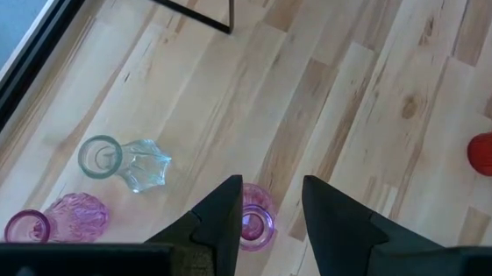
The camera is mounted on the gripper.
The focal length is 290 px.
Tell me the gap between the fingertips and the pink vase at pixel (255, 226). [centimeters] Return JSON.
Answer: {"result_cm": 11.5}
